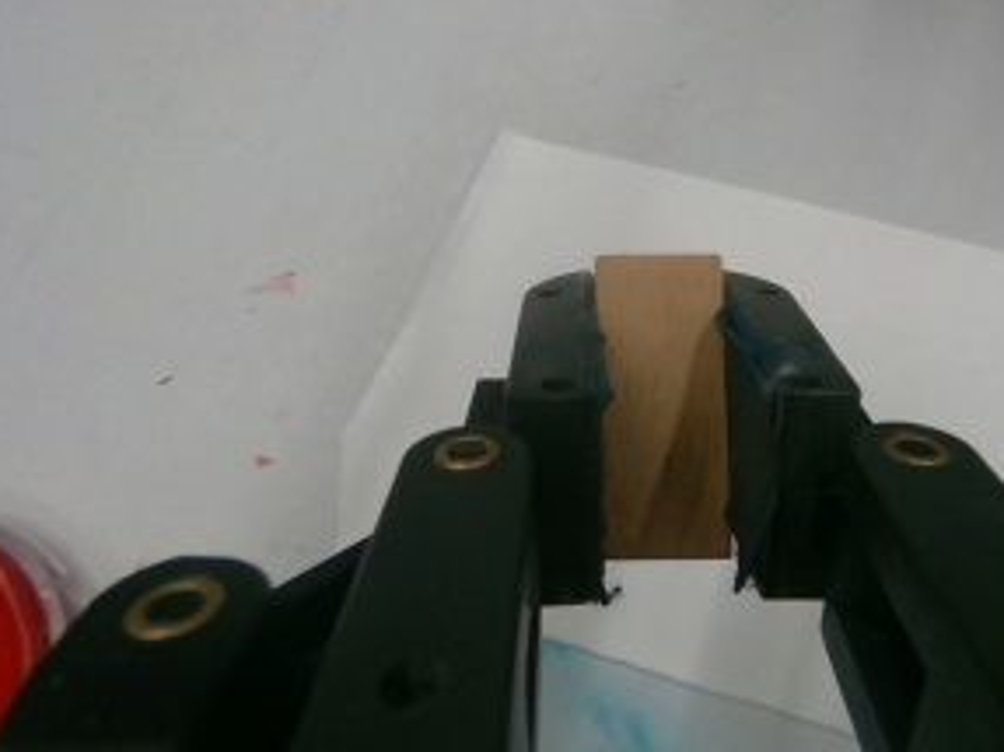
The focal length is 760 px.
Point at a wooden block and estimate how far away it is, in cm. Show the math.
Location: (659, 292)
Opposite edges: (658, 255), (667, 559)
Apparent size = √((667 − 658)² + (559 − 255)²) = 304 px
True size ≈ 4.0 cm
Distance from the camera = focal length × true size ÷ apparent size = 760 × 4.0 ÷ 304 = 10.0 cm
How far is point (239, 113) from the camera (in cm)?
19.6
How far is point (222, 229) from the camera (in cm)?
18.7
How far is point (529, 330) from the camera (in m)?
0.093
